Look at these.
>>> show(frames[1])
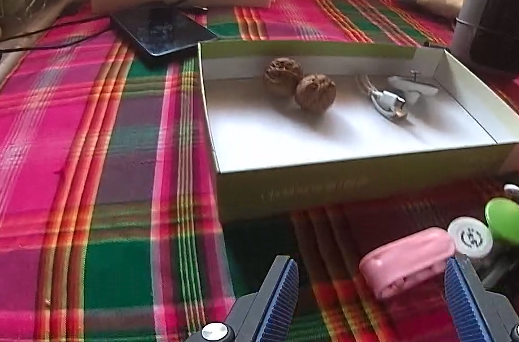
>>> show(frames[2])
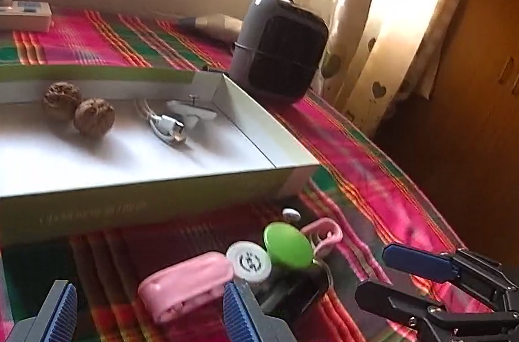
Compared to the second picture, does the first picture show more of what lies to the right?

No

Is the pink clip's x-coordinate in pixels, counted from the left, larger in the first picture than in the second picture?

Yes

